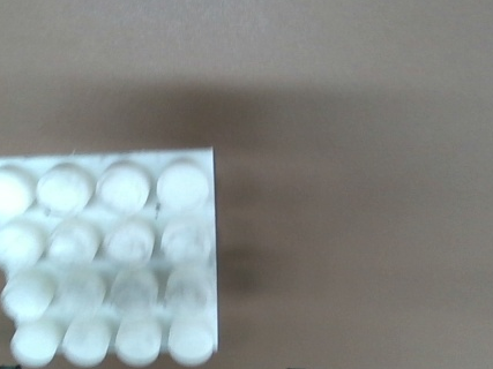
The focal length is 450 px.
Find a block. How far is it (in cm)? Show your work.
Position in the image: (101, 246)
Edge pixels: (94, 154), (101, 361)
Span in pixels = sqrt((101 - 94)^2 + (361 - 154)^2) = 207 px
Physical span ≈ 12.5 cm
Distance = focal length * physical span / span in pixels = 450 * 12.5 / 207 = 27.2 cm
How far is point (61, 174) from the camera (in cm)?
23.5
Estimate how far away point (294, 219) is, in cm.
25.6
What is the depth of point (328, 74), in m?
0.228
